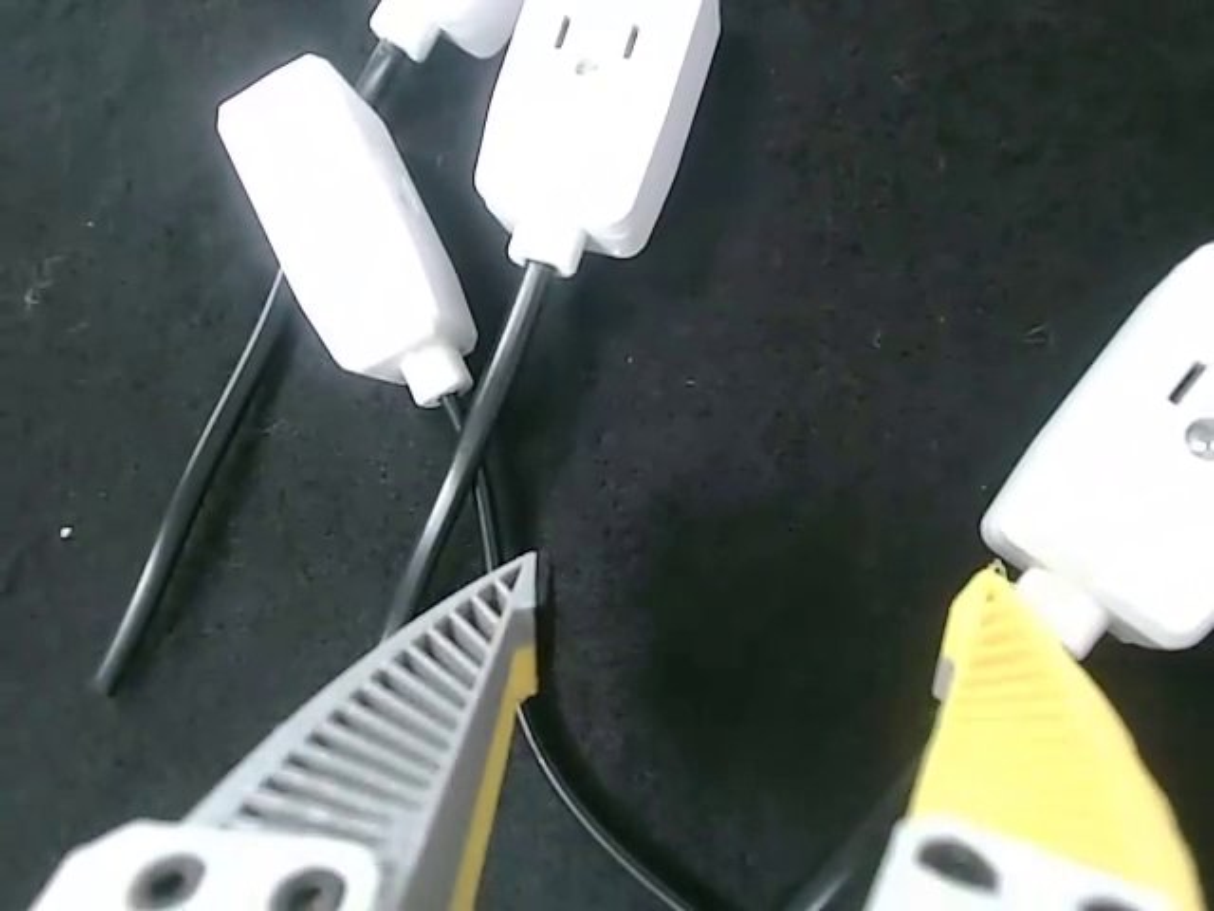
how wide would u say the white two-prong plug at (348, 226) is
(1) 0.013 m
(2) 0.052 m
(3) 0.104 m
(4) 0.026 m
4

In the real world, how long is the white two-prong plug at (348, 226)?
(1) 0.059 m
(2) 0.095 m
1

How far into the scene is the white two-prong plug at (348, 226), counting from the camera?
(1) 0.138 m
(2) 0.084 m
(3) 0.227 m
1

